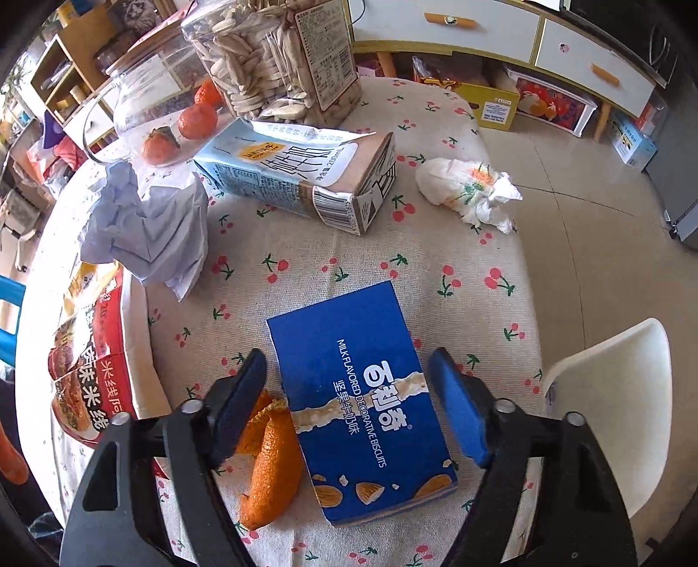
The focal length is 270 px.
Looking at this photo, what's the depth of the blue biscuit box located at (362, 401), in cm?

9.5 cm

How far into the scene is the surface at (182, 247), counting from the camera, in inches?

4.8 in

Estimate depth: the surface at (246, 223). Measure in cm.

15.6 cm

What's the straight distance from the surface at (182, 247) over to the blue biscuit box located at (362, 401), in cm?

11.5 cm

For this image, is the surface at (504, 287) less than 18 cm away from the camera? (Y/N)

Y

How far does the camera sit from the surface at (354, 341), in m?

0.104 m

